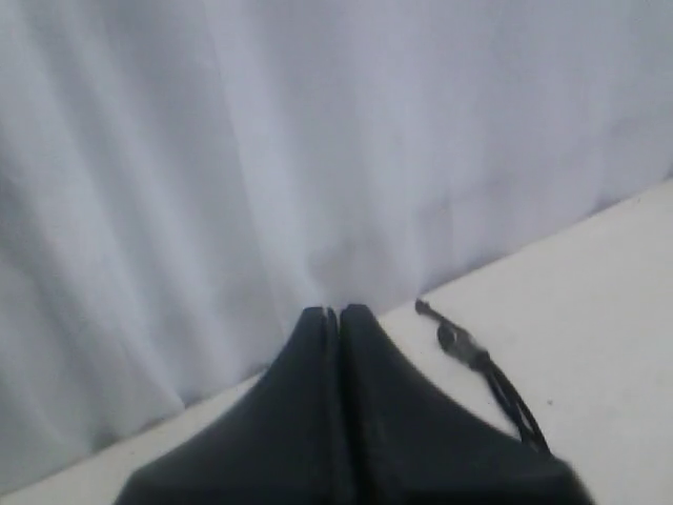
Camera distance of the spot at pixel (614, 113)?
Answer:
Approximately 71.3 centimeters
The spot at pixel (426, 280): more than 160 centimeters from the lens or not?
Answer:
No
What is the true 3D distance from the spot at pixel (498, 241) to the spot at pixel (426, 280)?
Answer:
Approximately 12.3 centimeters
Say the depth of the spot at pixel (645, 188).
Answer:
Approximately 82.0 centimeters
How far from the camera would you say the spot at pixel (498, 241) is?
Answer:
Approximately 72.8 centimeters
